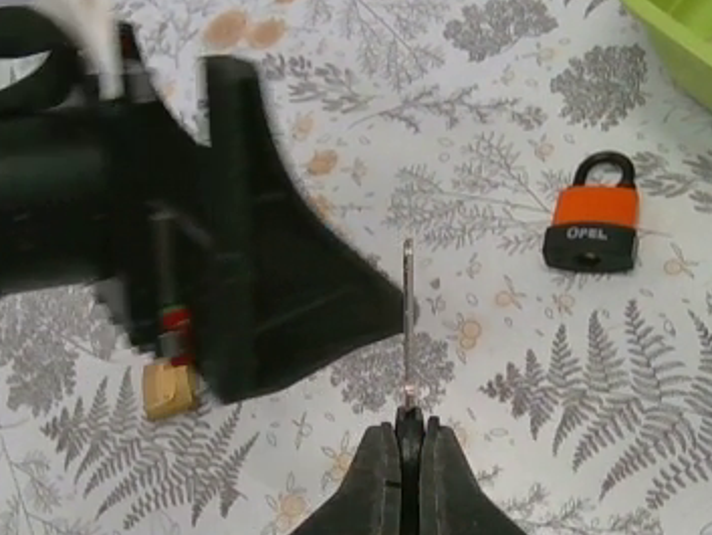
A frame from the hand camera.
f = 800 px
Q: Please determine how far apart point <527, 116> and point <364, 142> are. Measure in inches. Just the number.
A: 4.2
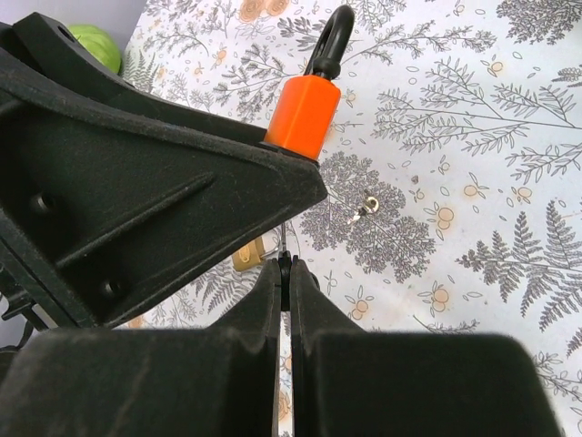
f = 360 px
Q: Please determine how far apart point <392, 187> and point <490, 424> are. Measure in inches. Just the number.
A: 10.8
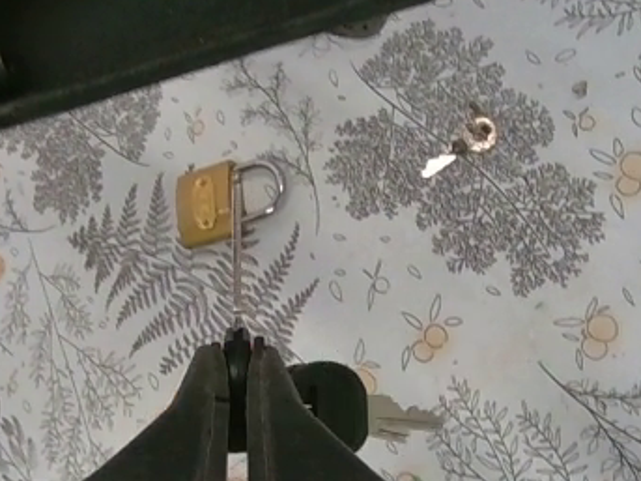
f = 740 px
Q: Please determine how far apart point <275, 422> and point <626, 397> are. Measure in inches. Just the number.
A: 7.8
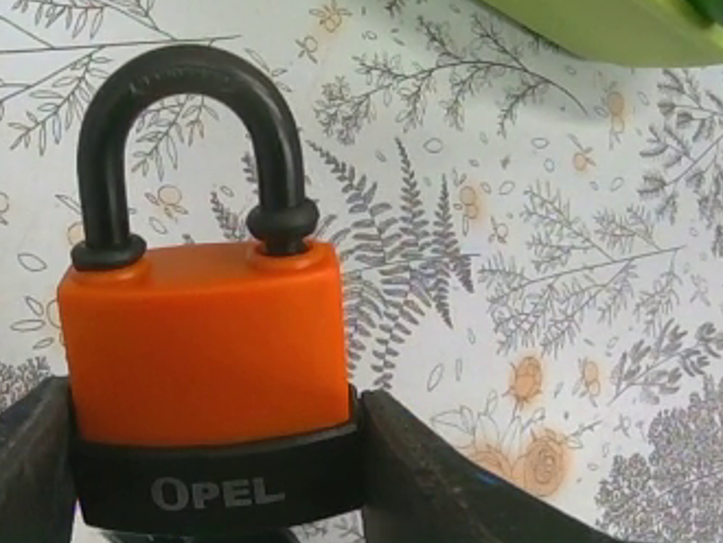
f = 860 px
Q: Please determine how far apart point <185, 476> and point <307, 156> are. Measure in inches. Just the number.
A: 7.9
